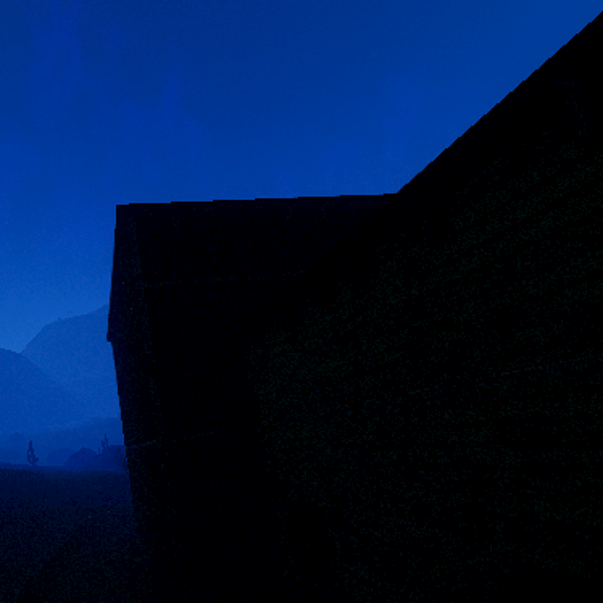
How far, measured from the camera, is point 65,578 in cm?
1978

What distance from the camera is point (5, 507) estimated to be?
1450 inches

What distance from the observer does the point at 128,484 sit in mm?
50638

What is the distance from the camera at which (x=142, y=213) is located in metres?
13.6

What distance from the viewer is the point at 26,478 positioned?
4743 cm

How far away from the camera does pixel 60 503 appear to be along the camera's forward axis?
3708 centimetres

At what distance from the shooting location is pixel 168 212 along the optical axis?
13812 mm

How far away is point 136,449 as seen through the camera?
19410 millimetres
